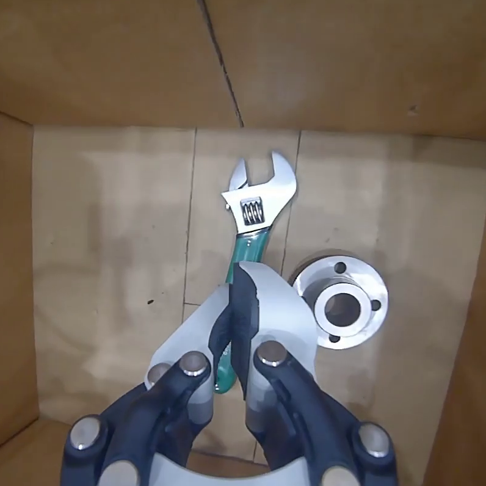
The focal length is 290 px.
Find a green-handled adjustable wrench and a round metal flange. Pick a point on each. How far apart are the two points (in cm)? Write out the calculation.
Green-handled adjustable wrench: pixel (256, 206), depth ≈ 17.8 cm
Round metal flange: pixel (346, 293), depth ≈ 16.6 cm
Offset in the image plane ≈ 7.3 cm
Depth offset = 17.8 - 16.6 = 1.2 cm
Distance = √(offset in the image plane² + depth offset²) = √(7.3² + 1.2²) = 7.4 cm
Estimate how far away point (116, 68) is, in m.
0.119
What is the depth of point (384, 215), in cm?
17.1
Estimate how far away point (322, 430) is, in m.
0.065
